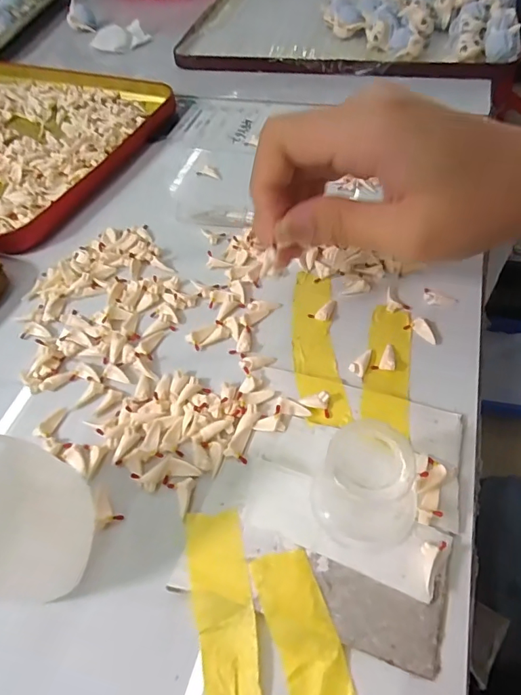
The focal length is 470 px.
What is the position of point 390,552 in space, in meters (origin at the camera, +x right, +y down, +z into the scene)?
(0.045, 0.070, 0.165)

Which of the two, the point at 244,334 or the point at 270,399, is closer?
the point at 270,399

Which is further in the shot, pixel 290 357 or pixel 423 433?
pixel 290 357

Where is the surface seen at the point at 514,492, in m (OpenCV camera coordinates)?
(0.208, 0.117, 0.380)

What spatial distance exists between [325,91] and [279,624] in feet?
1.307

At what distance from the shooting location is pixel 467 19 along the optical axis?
1.173ft

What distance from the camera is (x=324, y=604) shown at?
0.525 ft

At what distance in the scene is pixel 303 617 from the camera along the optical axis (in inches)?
6.24

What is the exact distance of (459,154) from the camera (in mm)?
155

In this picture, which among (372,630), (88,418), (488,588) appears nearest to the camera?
(372,630)

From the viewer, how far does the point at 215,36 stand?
1.535 feet

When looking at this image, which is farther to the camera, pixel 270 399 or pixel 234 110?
pixel 234 110

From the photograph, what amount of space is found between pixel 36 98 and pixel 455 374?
1.352 ft

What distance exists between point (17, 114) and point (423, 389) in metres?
0.402

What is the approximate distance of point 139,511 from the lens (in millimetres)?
190

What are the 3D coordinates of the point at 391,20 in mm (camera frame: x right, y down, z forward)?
(113, -280, 373)

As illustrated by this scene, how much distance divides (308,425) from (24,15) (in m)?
0.587

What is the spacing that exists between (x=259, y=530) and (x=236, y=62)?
38.6 cm

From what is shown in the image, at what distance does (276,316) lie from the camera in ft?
0.781

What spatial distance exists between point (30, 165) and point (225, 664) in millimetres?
328

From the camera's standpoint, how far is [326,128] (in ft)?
0.522

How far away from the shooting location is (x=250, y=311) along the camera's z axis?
23.7 cm

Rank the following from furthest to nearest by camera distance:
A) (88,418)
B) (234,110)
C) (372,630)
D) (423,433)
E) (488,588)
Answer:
(234,110) > (488,588) > (88,418) > (423,433) > (372,630)
